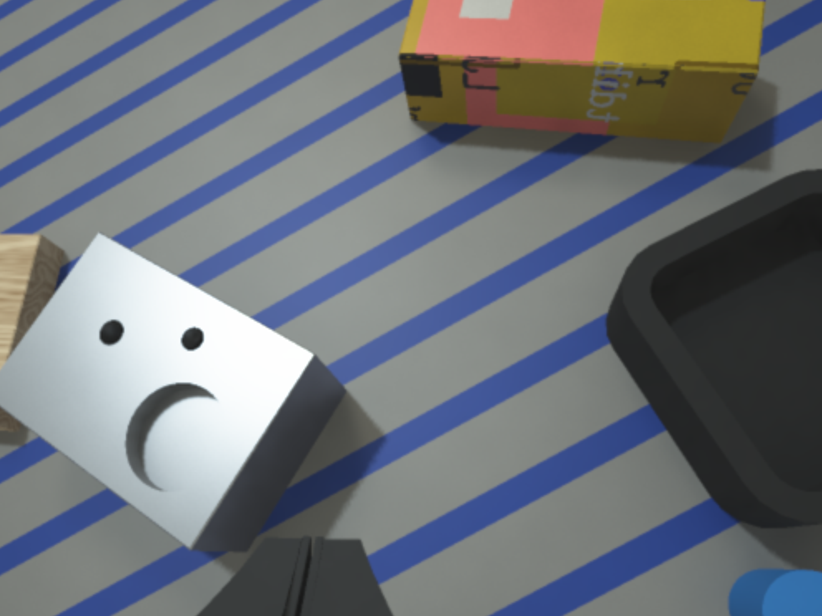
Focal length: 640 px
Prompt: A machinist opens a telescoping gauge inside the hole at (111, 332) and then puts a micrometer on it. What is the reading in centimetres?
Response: 0.8

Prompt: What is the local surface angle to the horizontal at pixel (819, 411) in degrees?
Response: 0

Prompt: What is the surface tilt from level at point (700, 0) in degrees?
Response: 0

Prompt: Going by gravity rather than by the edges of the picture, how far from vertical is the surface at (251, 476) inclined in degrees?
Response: 0

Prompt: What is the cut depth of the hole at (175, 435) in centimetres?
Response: 0.7

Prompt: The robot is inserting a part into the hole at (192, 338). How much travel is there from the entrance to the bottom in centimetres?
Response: 0.9

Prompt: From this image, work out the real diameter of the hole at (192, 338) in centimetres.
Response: 0.8

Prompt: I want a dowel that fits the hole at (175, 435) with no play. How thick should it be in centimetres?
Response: 3.1

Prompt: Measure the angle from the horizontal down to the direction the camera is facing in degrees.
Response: 67

